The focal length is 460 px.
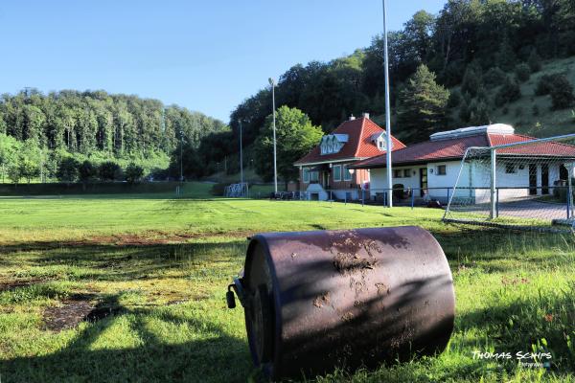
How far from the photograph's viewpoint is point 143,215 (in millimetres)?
20344

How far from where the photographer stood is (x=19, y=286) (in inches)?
261

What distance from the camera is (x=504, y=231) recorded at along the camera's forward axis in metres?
11.9

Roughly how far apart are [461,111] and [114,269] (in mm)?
59201

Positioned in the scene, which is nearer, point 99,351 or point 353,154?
point 99,351

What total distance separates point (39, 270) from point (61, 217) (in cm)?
1273

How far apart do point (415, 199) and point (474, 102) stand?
37874 millimetres

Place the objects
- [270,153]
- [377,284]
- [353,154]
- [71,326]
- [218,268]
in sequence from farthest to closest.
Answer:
[270,153] → [353,154] → [218,268] → [71,326] → [377,284]

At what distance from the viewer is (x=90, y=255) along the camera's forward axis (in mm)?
9828

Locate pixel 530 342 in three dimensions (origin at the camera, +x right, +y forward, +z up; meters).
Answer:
(1.88, 3.53, -1.17)

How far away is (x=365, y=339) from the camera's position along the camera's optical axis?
9.77 ft

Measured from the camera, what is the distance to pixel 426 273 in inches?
124

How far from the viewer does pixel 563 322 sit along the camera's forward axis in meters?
3.54

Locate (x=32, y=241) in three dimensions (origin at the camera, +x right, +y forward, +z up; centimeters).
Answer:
(-661, 1182, -130)

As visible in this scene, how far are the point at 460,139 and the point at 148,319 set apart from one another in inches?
1324

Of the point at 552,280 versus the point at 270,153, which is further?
the point at 270,153

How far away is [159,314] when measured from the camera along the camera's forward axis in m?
5.00

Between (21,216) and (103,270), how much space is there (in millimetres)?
14820

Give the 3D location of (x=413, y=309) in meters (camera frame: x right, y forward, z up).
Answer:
(0.85, 3.07, -0.79)

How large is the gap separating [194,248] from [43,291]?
4.20 metres

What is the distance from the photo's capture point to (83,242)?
11648 millimetres

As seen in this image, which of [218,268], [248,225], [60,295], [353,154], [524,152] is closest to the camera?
[60,295]

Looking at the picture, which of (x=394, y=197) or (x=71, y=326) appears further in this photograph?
(x=394, y=197)
